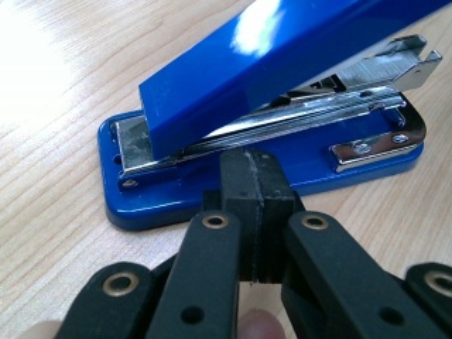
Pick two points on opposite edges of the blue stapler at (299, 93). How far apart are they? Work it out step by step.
True size: about 13.2 cm
Opposite edges: (98, 137), (436, 64)
Size in pixels = sqrt((436 - 98)^2 + (137 - 64)^2) = 346 px
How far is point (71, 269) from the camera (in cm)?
10.4
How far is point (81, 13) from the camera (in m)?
0.18
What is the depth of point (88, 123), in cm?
13.9
